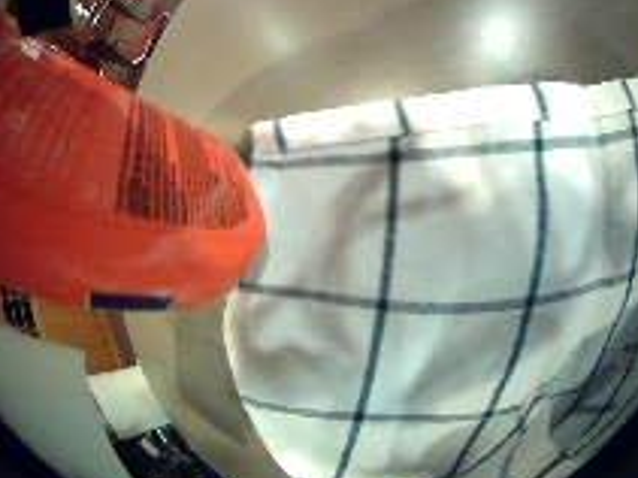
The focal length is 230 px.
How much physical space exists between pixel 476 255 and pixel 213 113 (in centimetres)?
15.8

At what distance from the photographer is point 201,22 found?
0.421 ft

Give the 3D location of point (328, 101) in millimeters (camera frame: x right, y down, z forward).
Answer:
(4, -62, 91)

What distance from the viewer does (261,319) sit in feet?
0.363

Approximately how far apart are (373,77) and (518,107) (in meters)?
0.063

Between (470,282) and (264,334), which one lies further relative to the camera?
(264,334)

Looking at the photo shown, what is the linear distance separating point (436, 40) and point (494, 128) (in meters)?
0.050

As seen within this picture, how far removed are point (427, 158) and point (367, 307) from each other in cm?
6.0

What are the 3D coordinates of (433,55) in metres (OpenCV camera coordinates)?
(0.052, -0.074, 0.069)

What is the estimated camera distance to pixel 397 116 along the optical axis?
7.5cm

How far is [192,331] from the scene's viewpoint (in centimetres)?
14.0

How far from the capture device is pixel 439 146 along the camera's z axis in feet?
0.236

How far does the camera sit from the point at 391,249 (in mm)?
85

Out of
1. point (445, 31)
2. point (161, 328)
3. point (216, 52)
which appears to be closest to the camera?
point (445, 31)

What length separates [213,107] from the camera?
0.121 m

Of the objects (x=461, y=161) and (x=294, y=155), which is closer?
(x=461, y=161)

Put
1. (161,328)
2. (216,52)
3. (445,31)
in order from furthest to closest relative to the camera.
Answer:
(161,328)
(216,52)
(445,31)

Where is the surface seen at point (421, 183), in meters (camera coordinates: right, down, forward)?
(0.037, -0.018, 0.077)

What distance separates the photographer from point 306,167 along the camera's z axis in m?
0.094

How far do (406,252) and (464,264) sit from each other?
2.1 cm

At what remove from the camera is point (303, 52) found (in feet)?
0.306

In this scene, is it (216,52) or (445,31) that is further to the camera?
(216,52)

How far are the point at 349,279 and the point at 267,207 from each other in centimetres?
4.8
